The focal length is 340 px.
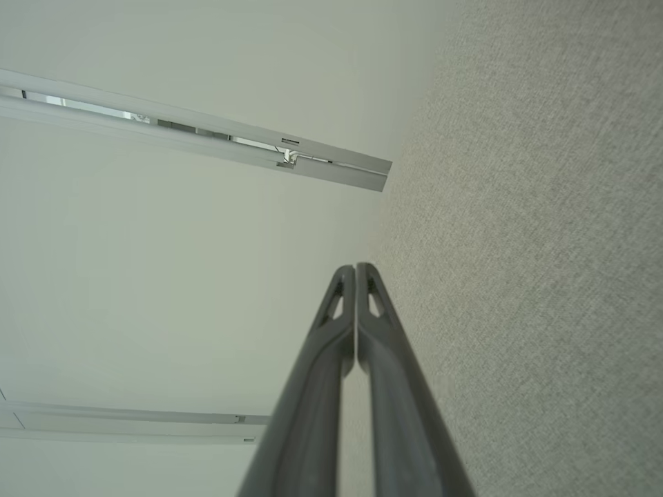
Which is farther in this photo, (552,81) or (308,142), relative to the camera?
(308,142)

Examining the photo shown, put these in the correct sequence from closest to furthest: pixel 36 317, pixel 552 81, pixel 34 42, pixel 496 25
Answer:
1. pixel 552 81
2. pixel 496 25
3. pixel 34 42
4. pixel 36 317

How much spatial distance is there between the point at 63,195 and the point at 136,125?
0.814ft

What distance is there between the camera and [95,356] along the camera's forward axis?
1029 millimetres

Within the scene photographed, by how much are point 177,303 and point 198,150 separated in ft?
1.440

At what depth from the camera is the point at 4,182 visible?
711mm

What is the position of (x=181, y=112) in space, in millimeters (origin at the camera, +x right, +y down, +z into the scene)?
(-286, -262, 657)

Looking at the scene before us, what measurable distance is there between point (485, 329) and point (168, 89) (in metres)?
0.678

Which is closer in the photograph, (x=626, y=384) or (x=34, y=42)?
(x=626, y=384)

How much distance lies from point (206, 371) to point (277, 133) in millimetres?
797

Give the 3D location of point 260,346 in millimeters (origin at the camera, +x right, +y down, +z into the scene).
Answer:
(-214, 297, 1044)

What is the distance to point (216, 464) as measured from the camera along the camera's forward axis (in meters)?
1.111

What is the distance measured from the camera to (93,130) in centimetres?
65.7

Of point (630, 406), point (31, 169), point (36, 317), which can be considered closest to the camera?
point (630, 406)

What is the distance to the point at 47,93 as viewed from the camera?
618 millimetres

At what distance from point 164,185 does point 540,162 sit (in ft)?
2.411

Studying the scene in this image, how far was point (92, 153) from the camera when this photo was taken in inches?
27.19

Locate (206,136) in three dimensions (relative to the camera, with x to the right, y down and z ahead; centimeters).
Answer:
(-25.0, -22.6, 69.0)

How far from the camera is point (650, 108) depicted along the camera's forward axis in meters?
0.130

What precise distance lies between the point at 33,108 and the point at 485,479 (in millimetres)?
866

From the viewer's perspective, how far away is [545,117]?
0.597 ft

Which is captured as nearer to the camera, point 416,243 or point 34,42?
point 416,243

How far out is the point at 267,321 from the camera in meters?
0.987
